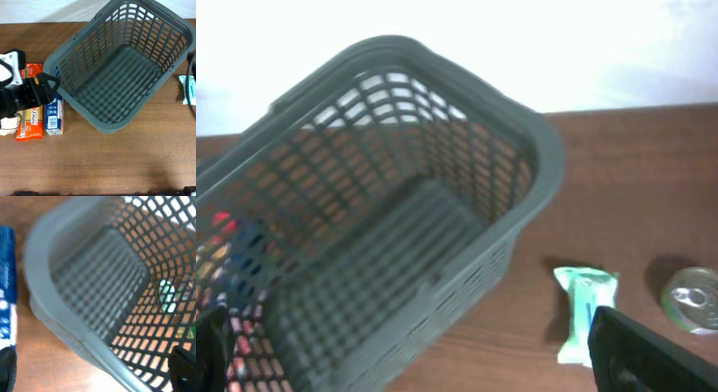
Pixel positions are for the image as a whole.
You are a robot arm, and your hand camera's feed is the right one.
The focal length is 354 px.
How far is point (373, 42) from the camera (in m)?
0.414
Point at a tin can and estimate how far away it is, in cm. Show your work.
Pixel: (702, 301)
Edges: (701, 267), (701, 333)
Span in the image = 333 - 267 = 66 px
Actual span ≈ 7.9 cm
Depth = focal length * actual span / span in the image = 354 * 7.9 / 66 = 42.4 cm
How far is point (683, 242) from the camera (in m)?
0.482
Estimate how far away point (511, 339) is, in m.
0.478
